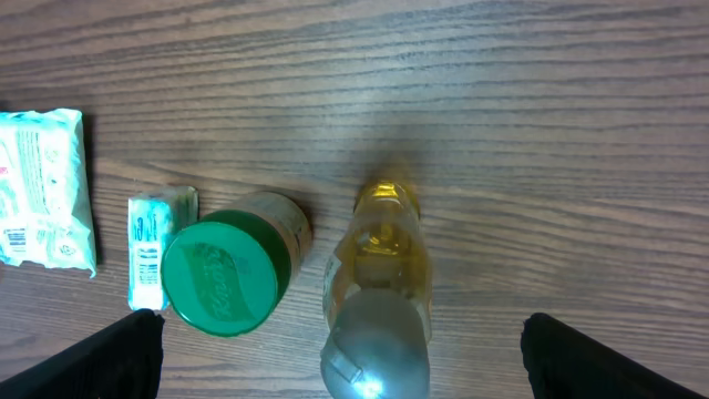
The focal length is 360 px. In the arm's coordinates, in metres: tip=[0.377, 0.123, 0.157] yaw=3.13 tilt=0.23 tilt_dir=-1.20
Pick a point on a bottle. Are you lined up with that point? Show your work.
Bottle: pixel (377, 244)
Spot straight below the gripper: (353, 313)
Gap right in the image ≈ 0.005 m
Gap up in the image ≈ 0.009 m
Image right, in the arm's axes = (cos(yaw), sin(yaw)) = (cos(3.13), sin(3.13)) = (-1.000, 0.012)
Image up, in the arm's axes = (-sin(yaw), cos(yaw)) = (-0.012, -1.000)
Move = gap right × image right + gap up × image up = 0.005 × (-1.000, 0.012) + 0.009 × (-0.012, -1.000) = (-0.005, -0.009) m
New position = tip + move = (0.377, 0.123) + (-0.005, -0.009) = (0.372, 0.114) m
Length of the move = √((-0.005)² + (-0.009)²) = 0.010 m
Lined up (within 0.02 m)? 0.010 < 0.02, so yes
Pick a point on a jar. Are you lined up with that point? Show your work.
Jar: pixel (222, 276)
Spot straight below the gripper: (353, 313)
Gap right in the image ≈ -0.076 m
Gap up in the image ≈ -0.026 m (measured in the arm's xy plane; from this camera angle, the point appears above the landing spot)
Image right, in the arm's axes = (cos(yaw), sin(yaw)) = (cos(3.13), sin(3.13)) = (-1.000, 0.012)
Image up, in the arm's axes = (-sin(yaw), cos(yaw)) = (-0.012, -1.000)
Move = gap right × image right + gap up × image up = -0.076 × (-1.000, 0.012) + (-0.026) × (-0.012, -1.000) = (0.076, 0.025) m
New position = tip + move = (0.377, 0.123) + (0.076, 0.025) = (0.453, 0.148) m
Length of the move = √(0.076² + 0.025²) = 0.080 m
Lined up (within 0.02 m)? 0.080 ≥ 0.02, so no
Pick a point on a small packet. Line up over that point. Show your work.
Small packet: pixel (145, 244)
Spot straight below the gripper: (353, 313)
Gap right in the image ≈ -0.140 m
Gap up in the image ≈ -0.022 m (measured in the arm's xy plane; from this camera angle, the point appears above the landing spot)
Image right, in the arm's axes = (cos(yaw), sin(yaw)) = (cos(3.13), sin(3.13)) = (-1.000, 0.012)
Image up, in the arm's axes = (-sin(yaw), cos(yaw)) = (-0.012, -1.000)
Move = gap right × image right + gap up × image up = -0.140 × (-1.000, 0.012) + (-0.022) × (-0.012, -1.000) = (0.140, 0.020) m
New position = tip + move = (0.377, 0.123) + (0.140, 0.020) = (0.517, 0.143) m
Length of the move = √(0.140² + 0.020²) = 0.141 m
Lined up before moving (within 0.02 m)? 0.141 ≥ 0.02, so no
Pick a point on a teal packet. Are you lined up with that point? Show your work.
Teal packet: pixel (40, 190)
Spot straight below the gripper: (353, 313)
Gap right in the image ≈ -0.239 m
Gap up in the image ≈ 0.004 m
Image right, in the arm's axes = (cos(yaw), sin(yaw)) = (cos(3.13), sin(3.13)) = (-1.000, 0.012)
Image up, in the arm's axes = (-sin(yaw), cos(yaw)) = (-0.012, -1.000)
Move = gap right × image right + gap up × image up = -0.239 × (-1.000, 0.012) + 0.004 × (-0.012, -1.000) = (0.239, -0.007) m
New position = tip + move = (0.377, 0.123) + (0.239, -0.007) = (0.616, 0.116) m
Length of the move = √(0.239² + (-0.007)²) = 0.239 m
Lined up (within 0.02 m)? 0.239 ≥ 0.02, so no
